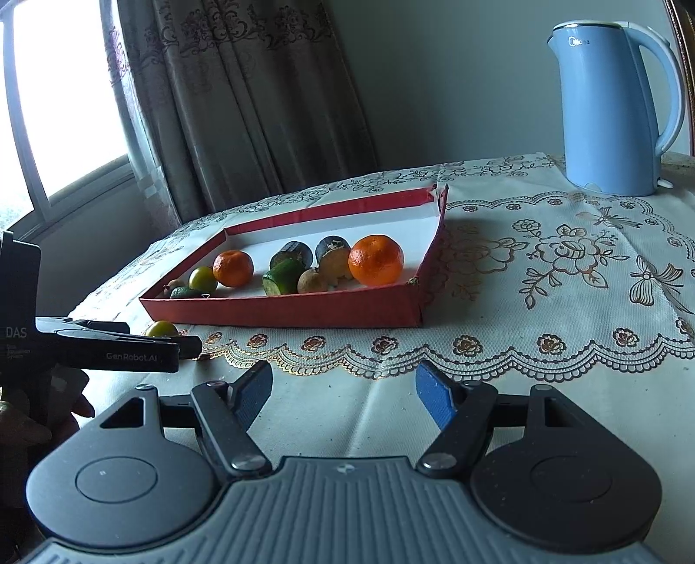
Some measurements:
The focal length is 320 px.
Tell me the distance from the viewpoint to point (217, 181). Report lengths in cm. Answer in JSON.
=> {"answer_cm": 87.9}
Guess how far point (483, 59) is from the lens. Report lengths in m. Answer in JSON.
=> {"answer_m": 0.797}
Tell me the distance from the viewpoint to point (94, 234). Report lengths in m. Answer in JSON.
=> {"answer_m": 0.810}
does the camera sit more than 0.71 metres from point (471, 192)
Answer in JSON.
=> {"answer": false}
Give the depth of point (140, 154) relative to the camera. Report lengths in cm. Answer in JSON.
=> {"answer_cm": 79.5}
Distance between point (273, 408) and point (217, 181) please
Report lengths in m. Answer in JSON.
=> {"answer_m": 0.863}
